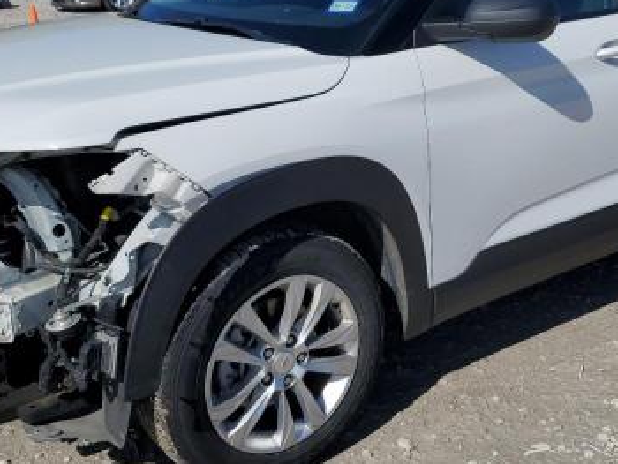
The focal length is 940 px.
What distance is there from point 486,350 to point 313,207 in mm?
1354

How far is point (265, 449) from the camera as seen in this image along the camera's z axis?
295cm

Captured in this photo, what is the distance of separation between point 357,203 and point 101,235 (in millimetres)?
759

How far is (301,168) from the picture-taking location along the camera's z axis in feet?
8.85

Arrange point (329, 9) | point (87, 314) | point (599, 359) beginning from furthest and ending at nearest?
point (599, 359)
point (329, 9)
point (87, 314)

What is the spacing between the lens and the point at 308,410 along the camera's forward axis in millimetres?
3008

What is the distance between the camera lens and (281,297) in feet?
9.42

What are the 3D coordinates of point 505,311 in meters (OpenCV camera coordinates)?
(0.89, 0.36, 4.24)

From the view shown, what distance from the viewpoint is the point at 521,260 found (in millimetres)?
3368

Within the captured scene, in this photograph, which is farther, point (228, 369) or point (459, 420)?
point (459, 420)

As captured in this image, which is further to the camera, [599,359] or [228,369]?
[599,359]

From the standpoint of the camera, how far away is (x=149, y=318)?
2527 mm

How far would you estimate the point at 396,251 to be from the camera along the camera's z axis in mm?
3023

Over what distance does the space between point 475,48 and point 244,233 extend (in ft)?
3.31

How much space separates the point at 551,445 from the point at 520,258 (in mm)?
649

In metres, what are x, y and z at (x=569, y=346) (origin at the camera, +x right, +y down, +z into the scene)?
(1.08, 0.47, 3.89)

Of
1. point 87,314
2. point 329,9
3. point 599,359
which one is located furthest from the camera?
point 599,359

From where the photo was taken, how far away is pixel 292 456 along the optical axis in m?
3.00

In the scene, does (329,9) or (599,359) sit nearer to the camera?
(329,9)

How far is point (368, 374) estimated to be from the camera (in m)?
3.12

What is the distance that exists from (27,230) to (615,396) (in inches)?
86.4

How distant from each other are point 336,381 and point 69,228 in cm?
100

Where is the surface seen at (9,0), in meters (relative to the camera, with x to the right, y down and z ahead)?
(-6.42, -4.97, 20.22)
